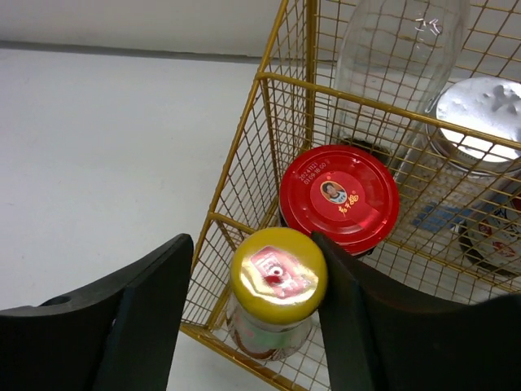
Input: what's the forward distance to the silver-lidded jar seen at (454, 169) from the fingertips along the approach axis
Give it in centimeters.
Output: 4.5
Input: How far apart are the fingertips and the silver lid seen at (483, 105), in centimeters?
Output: 14.7
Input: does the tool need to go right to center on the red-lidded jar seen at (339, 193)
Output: yes
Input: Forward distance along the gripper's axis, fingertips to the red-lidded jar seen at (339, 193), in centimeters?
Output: 3.4
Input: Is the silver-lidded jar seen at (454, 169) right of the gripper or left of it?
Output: right
